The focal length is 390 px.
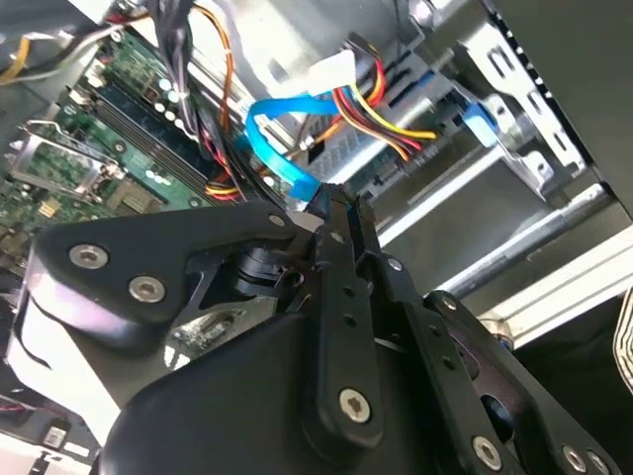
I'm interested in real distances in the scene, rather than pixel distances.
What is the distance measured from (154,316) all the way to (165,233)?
24 mm

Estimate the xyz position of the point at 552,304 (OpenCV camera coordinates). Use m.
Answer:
(0.276, 0.080, 0.452)

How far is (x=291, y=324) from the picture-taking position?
82 mm

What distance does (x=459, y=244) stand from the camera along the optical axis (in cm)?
24.8

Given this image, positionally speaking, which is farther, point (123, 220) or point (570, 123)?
point (570, 123)

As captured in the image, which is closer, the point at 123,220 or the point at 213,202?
the point at 123,220

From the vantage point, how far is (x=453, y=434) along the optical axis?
0.067m

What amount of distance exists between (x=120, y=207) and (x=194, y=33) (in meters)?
0.165

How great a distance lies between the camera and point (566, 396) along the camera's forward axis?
70.4 cm

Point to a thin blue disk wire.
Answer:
[259, 142]

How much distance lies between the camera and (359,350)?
0.075 m

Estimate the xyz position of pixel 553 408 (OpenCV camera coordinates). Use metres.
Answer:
(0.055, 0.040, 0.089)

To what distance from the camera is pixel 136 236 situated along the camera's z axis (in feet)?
0.259

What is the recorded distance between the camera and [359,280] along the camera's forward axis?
97 millimetres

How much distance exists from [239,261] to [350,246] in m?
0.033

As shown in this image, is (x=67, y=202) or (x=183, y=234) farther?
(x=67, y=202)

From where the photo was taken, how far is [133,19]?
25.1 centimetres

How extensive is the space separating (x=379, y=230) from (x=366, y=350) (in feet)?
0.443
